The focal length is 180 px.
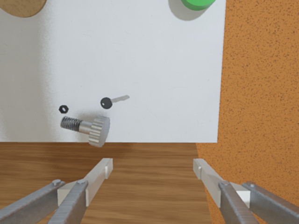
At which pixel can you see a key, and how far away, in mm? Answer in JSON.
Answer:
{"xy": [110, 101], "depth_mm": 280}

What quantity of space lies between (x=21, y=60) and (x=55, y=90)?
67mm

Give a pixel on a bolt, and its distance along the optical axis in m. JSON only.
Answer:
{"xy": [84, 126], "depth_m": 0.268}

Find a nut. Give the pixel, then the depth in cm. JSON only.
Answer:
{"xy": [61, 110], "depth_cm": 29.7}

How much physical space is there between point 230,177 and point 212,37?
1.119 meters

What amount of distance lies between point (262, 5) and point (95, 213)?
1.032 m

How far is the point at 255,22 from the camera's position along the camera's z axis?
2.681 feet

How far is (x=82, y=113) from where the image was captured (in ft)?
0.978

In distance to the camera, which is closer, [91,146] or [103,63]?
[103,63]

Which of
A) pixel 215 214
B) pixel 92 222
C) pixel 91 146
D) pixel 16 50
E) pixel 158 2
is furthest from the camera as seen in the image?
pixel 215 214

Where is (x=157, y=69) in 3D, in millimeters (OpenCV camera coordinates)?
(12, -61, 255)

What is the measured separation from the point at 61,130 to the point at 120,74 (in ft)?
0.497

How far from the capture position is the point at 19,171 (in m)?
0.639

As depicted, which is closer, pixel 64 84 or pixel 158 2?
pixel 158 2

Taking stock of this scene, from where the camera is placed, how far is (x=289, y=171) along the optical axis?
105.8 cm

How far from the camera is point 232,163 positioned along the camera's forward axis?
1092mm

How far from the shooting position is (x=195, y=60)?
0.244 m

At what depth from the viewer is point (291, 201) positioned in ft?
3.710

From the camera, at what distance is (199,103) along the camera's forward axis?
0.264m

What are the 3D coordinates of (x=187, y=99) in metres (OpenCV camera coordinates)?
(0.057, -0.018, 0.265)
